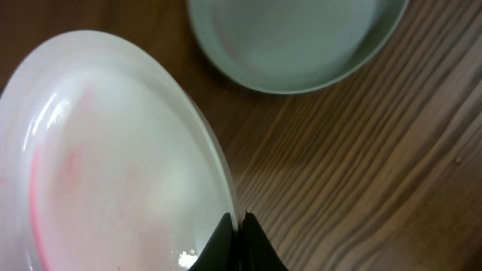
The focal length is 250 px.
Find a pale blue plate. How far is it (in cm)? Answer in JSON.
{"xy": [302, 38], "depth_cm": 22.8}
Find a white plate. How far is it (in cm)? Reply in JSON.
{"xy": [113, 150], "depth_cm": 13.1}
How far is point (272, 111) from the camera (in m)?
0.24
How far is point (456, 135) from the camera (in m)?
0.20
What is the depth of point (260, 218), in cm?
25.2
